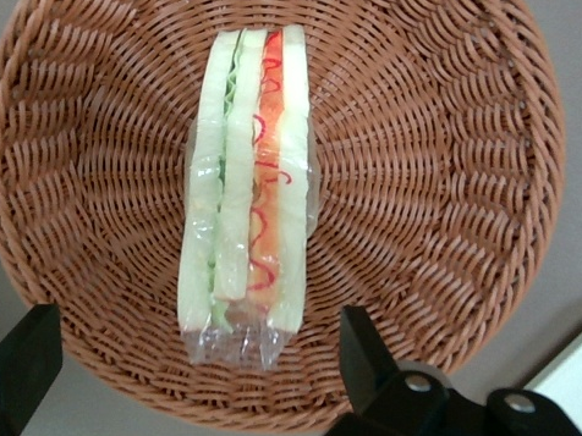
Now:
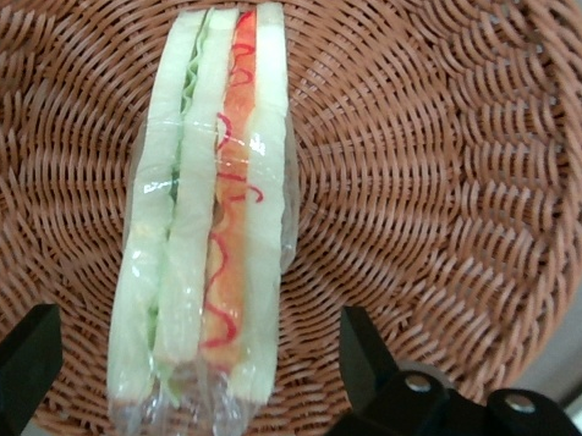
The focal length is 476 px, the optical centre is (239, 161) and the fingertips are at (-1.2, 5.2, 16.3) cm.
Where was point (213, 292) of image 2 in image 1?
[255, 250]
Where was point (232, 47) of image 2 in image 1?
[263, 61]
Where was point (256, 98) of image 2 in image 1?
[284, 102]
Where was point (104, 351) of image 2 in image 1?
[147, 316]
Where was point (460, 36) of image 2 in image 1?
[448, 51]
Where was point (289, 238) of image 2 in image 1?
[312, 211]
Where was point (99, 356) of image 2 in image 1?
[143, 320]
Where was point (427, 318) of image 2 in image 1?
[422, 288]
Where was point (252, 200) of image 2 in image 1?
[283, 182]
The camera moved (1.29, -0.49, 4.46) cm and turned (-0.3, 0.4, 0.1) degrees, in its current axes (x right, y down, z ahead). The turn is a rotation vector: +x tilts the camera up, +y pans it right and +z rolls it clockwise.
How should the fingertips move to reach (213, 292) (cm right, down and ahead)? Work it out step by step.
Same point in image 1: (255, 250)
Lens distortion: small
Corrected for the turn = (255, 250) rotated by (0.3, -0.4, -0.1) degrees = (252, 247)
Parallax in y = 247 − 292 = -45 px
Pixels from centre = 247 − 161 = 86 px
Depth = (focal length × move down − pixels from centre × move ahead) / parallax = (476 × (-0.49) − 86 × 4.46) / (-45) = (-233.24 − 383.56) / (-45) = -616.8 / (-45) = 13.7 cm
Right of the camera = (x − centre x) × depth / focal length = (213 − 239) × 13.7 / 476 = -0.7 cm
Down from the camera = (y − centre y) × depth / focal length = (292 − 161) × 13.7 / 476 = 3.8 cm
Offset = (right, down, depth) − fingertips = (-0.7, 3.8, 13.7) − (-1.2, 5.2, 16.3) = (0.5, -1.4, -2.6) cm
Between the fingers? no
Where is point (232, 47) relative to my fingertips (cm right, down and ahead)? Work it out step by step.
Same point in image 1: (263, 61)
Lens distortion: small
Corrected for the turn = (263, 61) rotated by (0.3, -0.4, -0.1) degrees = (260, 58)
Parallax in x = 260 − 232 = 28 px
Pixels from centre = 260 − 239 = 21 px
Depth = (focal length × move right − pixels from centre × move ahead) / parallax = (476 × 1.29 − 21 × 4.46) / 28 = (614.04 − 93.66) / 28 = 520.38 / 28 = 18.6 cm
Right of the camera = (x − centre x) × depth / focal length = (232 − 239) × 18.6 / 476 = -0.3 cm
Down from the camera = (y − centre y) × depth / focal length = (47 − 161) × 18.6 / 476 = -4.5 cm
Offset = (right, down, depth) − fingertips = (-0.3, -4.5, 18.6) − (-1.2, 5.2, 16.3) = (0.9, -9.7, 2.3) cm
Between the fingers? no
